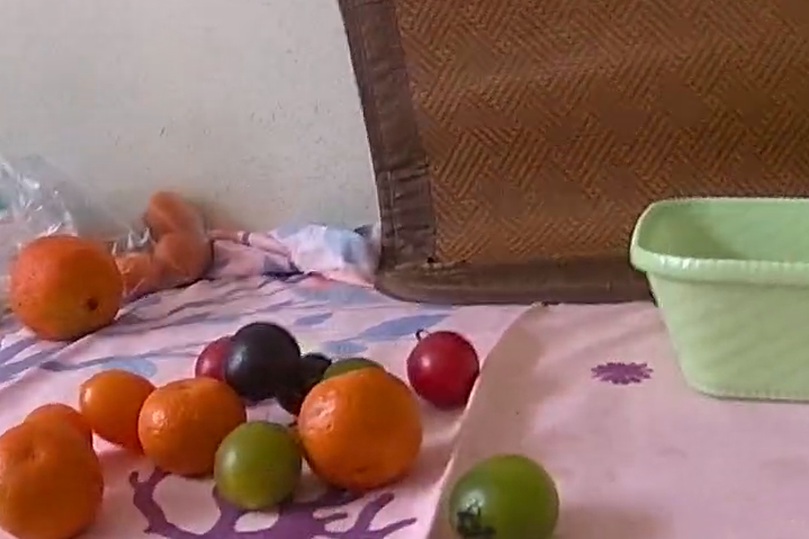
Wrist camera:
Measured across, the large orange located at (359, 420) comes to 4 centimetres.
